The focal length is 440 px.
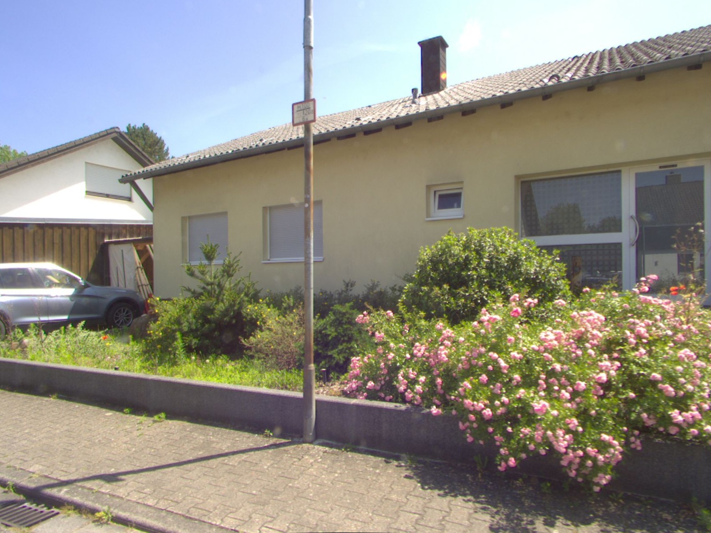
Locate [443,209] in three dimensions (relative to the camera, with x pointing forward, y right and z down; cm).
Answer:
(810, 161, -101)

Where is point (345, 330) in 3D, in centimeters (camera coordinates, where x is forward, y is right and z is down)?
(542, -12, 77)

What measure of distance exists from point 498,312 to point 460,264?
783 millimetres

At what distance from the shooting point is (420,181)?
7.99 m

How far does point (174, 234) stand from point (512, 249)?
931 centimetres

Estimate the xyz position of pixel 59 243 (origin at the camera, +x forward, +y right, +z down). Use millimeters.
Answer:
(12532, -8668, -661)

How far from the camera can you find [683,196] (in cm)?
651

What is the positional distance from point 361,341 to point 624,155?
464 cm

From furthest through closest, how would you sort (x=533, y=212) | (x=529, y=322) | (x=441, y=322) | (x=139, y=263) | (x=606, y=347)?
(x=139, y=263)
(x=533, y=212)
(x=441, y=322)
(x=529, y=322)
(x=606, y=347)

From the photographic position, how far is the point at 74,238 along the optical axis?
42.3 feet

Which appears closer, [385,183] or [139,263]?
[385,183]

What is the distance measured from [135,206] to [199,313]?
515 inches

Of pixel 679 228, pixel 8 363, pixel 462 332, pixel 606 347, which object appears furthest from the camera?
pixel 679 228

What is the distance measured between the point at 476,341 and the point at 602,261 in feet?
14.0

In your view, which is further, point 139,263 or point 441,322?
point 139,263

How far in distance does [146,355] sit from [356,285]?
12.2 ft

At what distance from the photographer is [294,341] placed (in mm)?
5838

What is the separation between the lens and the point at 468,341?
3854 mm

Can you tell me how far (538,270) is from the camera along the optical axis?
464 cm

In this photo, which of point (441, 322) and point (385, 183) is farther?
point (385, 183)

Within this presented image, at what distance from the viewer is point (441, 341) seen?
4154 mm

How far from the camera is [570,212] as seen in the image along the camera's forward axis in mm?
7180

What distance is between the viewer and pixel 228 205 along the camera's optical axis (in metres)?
10.4
